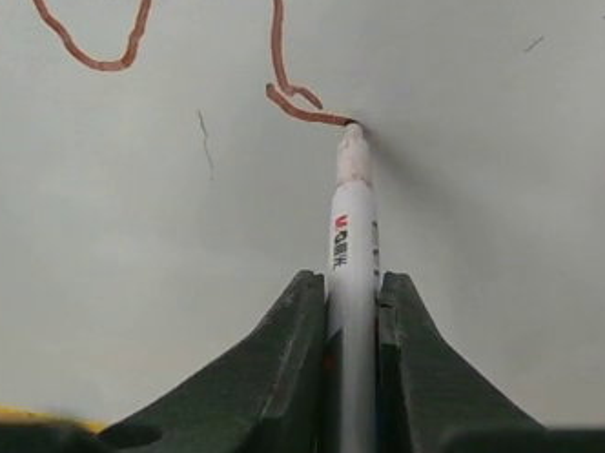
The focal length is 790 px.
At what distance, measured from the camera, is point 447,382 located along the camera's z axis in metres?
0.091

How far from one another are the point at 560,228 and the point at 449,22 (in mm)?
72

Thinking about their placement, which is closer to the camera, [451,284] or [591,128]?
[591,128]

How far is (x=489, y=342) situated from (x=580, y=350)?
0.097 ft

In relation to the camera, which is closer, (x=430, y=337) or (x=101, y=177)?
(x=430, y=337)

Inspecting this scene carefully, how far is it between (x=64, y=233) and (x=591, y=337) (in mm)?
167

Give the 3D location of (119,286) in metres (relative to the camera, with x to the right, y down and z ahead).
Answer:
(-0.057, 0.019, 0.259)

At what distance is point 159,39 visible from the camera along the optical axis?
0.196m

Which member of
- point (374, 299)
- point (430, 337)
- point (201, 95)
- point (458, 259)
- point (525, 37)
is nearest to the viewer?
point (430, 337)

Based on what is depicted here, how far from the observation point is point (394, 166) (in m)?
0.210

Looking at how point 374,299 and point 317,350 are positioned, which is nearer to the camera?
point 317,350

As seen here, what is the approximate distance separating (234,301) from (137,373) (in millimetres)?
57

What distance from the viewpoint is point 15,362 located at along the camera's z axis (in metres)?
0.296

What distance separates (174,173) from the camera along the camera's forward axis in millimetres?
224

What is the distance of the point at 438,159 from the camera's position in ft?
0.676

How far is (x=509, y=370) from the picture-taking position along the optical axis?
10.17 inches

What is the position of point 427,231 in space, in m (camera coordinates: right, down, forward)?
(0.036, 0.002, 0.224)

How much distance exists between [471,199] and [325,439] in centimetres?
11.9

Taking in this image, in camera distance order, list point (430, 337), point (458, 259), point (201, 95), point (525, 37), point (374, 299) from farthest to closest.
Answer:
point (458, 259) → point (201, 95) → point (525, 37) → point (374, 299) → point (430, 337)

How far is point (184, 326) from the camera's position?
0.876 ft

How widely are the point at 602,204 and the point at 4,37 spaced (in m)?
0.162

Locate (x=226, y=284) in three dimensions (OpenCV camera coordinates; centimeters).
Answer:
(-2.3, 1.8, 25.1)

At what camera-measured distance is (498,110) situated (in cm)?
19.2
